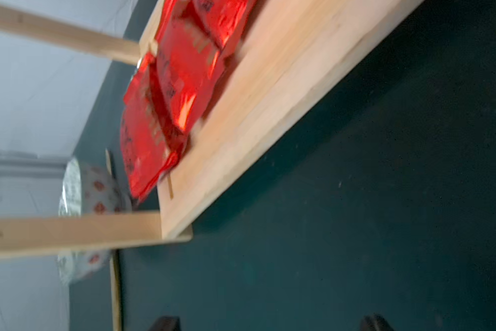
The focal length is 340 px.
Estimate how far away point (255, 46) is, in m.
0.184
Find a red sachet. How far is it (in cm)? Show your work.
Location: (188, 53)
Endpoints: (168, 110), (202, 30)
Apparent size = √((202 - 168)² + (110 - 30)²) = 87 px
Actual size ≈ 5.1 cm
Depth = focal length × actual size / apparent size = 340 × 5.1 / 87 = 19.9 cm
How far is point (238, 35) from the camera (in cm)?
18.0
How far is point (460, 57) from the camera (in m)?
0.121
